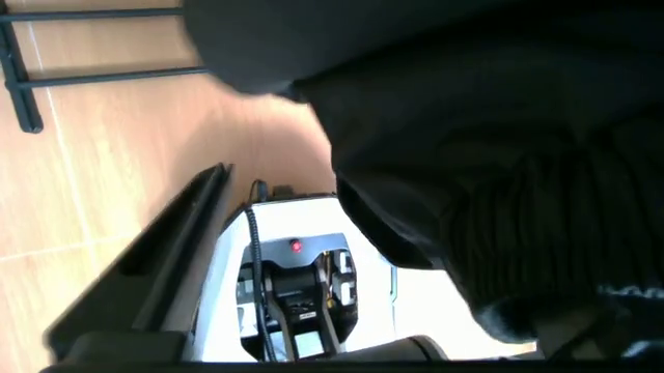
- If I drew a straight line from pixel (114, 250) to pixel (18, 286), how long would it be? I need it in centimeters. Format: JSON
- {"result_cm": 26.2}
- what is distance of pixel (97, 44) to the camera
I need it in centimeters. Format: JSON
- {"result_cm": 93.4}
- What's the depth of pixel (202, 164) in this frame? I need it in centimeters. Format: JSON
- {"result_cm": 105.4}
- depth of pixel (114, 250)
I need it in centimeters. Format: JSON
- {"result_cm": 101.1}
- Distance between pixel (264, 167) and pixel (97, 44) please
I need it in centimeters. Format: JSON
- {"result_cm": 57.5}
